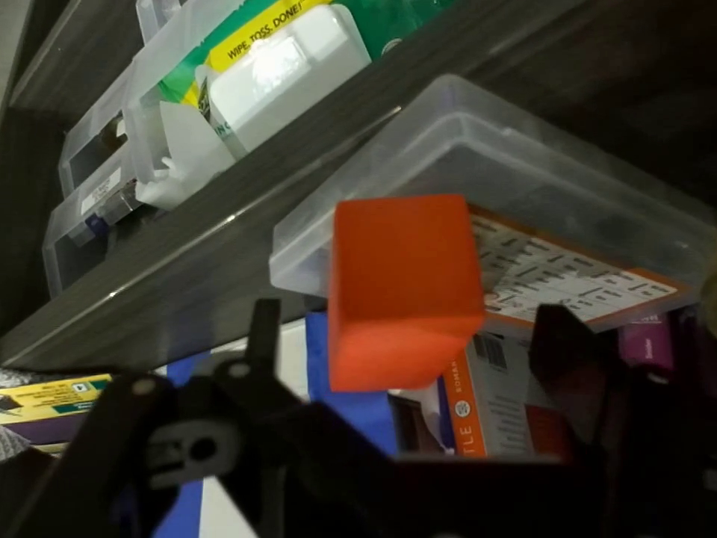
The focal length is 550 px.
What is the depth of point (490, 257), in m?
0.194
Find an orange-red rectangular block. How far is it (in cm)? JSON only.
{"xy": [405, 307], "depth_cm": 13.7}
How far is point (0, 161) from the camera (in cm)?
65.1
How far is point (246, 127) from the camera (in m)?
0.382
